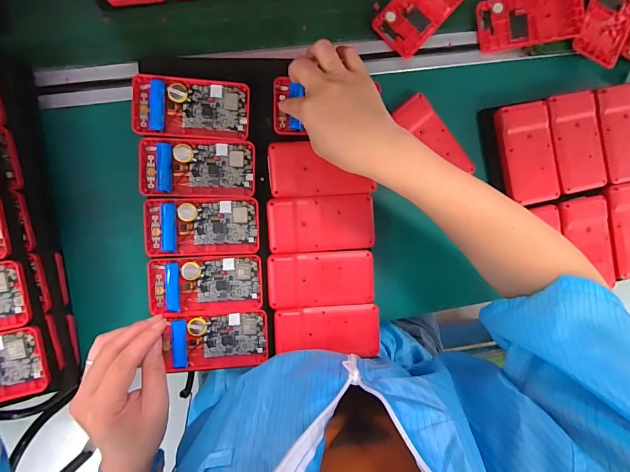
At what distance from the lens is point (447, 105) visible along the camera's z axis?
0.47m

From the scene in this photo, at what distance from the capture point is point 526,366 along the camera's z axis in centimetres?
32.3

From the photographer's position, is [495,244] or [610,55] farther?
[610,55]

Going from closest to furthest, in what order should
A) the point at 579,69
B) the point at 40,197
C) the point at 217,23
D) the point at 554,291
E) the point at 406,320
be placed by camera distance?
the point at 554,291 < the point at 40,197 < the point at 217,23 < the point at 579,69 < the point at 406,320

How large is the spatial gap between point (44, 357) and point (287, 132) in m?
0.33

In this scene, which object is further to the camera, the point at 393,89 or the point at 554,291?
the point at 393,89

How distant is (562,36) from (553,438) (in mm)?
449

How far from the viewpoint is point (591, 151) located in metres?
0.47

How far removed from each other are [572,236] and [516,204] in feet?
0.61

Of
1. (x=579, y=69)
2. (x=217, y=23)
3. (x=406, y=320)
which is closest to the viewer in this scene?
(x=217, y=23)

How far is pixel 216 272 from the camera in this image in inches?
16.66

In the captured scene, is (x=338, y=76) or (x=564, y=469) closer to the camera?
(x=564, y=469)

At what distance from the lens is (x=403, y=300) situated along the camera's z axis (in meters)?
0.52

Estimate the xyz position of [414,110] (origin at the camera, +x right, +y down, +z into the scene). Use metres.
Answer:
(0.119, -0.150, 0.452)

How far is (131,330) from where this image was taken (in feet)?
1.11

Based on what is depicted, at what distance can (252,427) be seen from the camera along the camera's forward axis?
0.32 metres

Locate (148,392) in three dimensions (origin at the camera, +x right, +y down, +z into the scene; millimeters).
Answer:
(-144, 135, 328)

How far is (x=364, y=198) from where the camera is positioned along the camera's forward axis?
434 mm

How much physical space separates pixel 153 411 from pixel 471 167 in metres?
0.43

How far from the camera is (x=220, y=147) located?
419mm

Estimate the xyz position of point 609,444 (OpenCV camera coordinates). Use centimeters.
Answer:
(18.6, 13.1, 23.9)

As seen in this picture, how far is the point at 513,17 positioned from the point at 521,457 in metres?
0.47

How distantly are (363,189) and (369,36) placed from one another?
0.617ft
